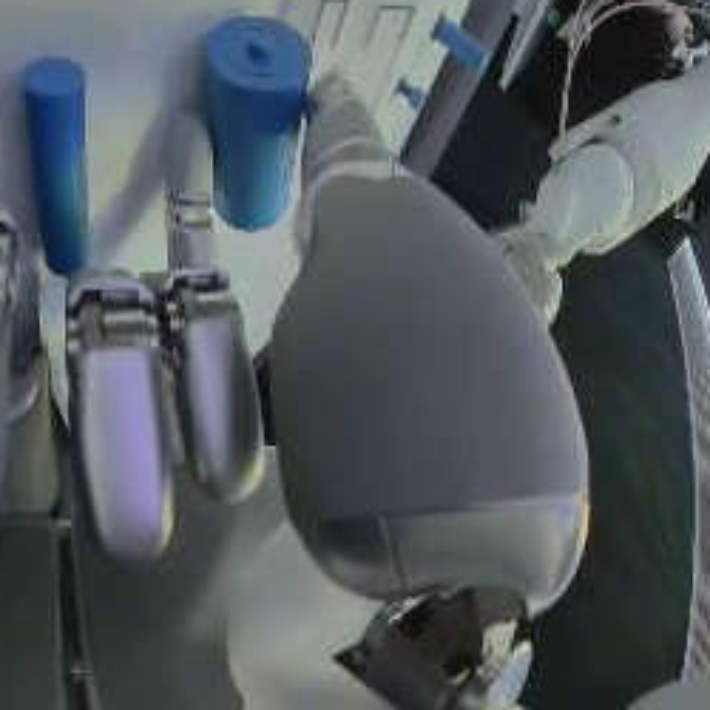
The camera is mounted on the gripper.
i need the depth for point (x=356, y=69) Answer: 15.8 cm
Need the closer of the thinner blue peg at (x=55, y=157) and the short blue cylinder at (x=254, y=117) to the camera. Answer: the thinner blue peg
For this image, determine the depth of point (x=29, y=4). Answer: 4.4 cm
